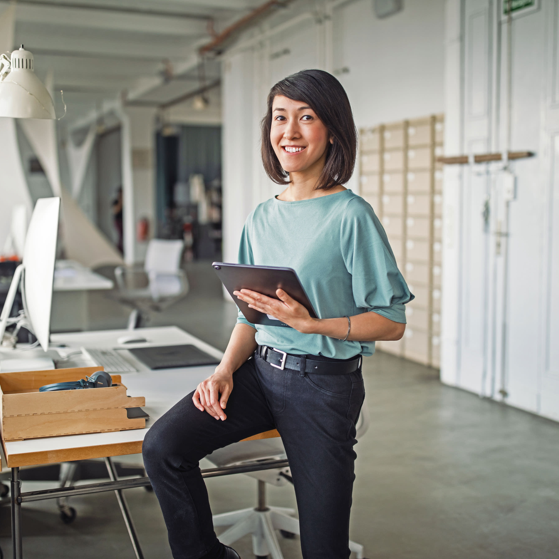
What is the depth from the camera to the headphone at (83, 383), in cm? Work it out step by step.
Opposite edges: (40, 387), (112, 382)
Physical span parallel to the image plane ≈ 17.6 cm
Apparent span = √((112 - 40)² + (387 - 382)²) = 72 px
Focal length ≈ 670 px
Distance = focal length × physical span / apparent span = 670 × 17.6 / 72 = 163.8 cm
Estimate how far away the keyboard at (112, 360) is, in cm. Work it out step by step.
Opposite edges: (82, 348), (136, 370)
Physical span parallel to the image plane ≈ 20.2 cm
Apparent span = √((136 - 82)² + (370 - 348)²) = 58 px
Distance = focal length × physical span / apparent span = 670 × 20.2 / 58 = 233.3 cm
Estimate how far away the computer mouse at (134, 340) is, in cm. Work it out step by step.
Opposite edges: (117, 340), (146, 338)
Physical span parallel to the image plane ≈ 11.5 cm
Apparent span = √((146 - 117)² + (340 - 338)²) = 29 px
Distance = focal length × physical span / apparent span = 670 × 11.5 / 29 = 265.7 cm
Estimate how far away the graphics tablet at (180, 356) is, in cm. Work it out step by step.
Opposite edges: (129, 349), (220, 361)
Physical span parallel to the image plane ≈ 32.0 cm
Apparent span = √((220 - 129)² + (361 - 349)²) = 92 px
Distance = focal length × physical span / apparent span = 670 × 32.0 / 92 = 233.0 cm
